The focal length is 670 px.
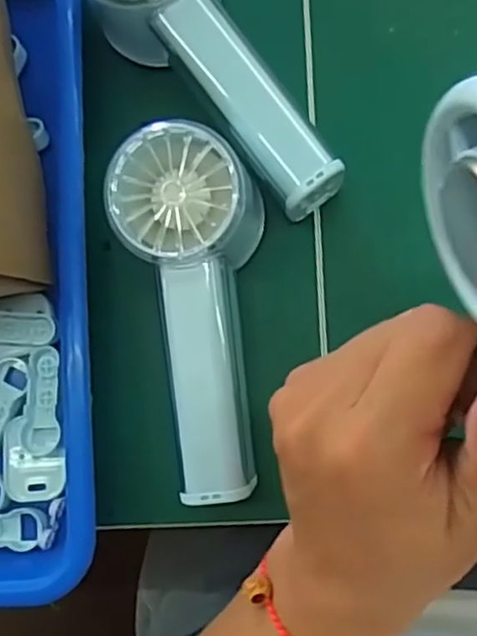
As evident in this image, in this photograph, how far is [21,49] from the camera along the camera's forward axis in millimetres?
339

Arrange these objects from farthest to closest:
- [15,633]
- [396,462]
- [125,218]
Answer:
1. [15,633]
2. [125,218]
3. [396,462]

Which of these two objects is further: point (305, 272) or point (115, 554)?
point (115, 554)

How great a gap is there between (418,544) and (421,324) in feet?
0.186

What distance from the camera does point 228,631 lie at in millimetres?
254

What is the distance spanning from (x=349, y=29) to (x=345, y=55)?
13 mm

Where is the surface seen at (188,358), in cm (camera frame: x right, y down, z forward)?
(-2.0, 1.7, 27.7)

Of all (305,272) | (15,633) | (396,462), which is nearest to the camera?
(396,462)

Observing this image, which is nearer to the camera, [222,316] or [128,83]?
[222,316]

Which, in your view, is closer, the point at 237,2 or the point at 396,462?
the point at 396,462

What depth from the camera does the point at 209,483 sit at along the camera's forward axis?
0.909ft

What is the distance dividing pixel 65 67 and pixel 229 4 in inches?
3.29

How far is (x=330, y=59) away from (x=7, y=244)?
0.173 meters

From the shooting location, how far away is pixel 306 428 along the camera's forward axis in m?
0.175

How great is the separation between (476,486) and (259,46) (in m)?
0.248

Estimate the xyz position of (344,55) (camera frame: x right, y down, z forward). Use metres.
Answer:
(0.052, -0.125, 0.328)

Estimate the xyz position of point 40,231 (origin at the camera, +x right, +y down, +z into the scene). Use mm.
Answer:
(-90, -39, 317)

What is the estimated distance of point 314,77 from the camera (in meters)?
0.328

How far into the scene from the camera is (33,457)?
1.041ft

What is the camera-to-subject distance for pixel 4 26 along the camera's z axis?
319mm

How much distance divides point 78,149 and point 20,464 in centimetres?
14.7

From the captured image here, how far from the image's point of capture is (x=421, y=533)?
0.535 ft

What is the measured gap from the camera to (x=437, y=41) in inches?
12.61
